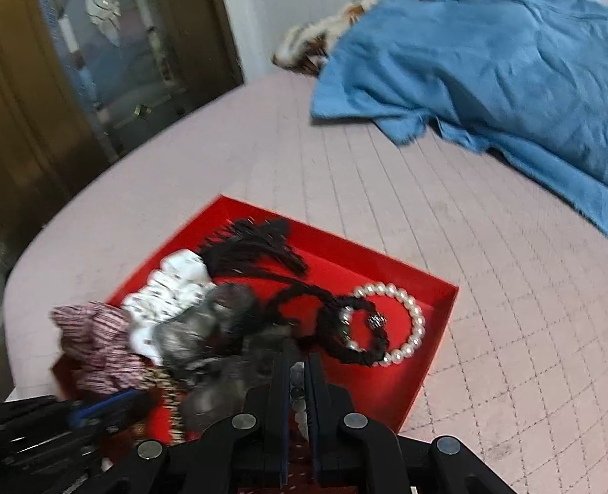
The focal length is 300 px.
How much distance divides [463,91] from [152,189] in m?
0.484

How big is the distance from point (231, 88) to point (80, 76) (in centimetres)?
57.4

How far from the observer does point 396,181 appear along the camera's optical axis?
343mm

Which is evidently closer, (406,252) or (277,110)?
(406,252)

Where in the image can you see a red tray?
(437,332)

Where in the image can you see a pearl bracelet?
[415, 317]

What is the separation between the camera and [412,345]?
19.5cm

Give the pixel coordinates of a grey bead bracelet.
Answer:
(298,393)

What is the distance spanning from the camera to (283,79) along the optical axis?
2.096 ft

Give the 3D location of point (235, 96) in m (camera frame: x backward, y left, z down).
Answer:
(-0.625, 0.153, -0.352)

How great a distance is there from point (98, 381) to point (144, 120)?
917 millimetres

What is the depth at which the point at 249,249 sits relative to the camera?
0.237m

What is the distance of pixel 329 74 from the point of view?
48.5 centimetres

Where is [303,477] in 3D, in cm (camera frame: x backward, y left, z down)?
(-12.2, -0.1, 11.7)

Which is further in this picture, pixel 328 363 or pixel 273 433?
pixel 328 363

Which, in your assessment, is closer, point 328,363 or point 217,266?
point 328,363

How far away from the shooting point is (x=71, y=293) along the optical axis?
274 mm

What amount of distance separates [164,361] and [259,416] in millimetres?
125

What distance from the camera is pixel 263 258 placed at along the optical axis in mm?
260

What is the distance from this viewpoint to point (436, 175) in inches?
13.78

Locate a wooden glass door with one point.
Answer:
(2, 71)
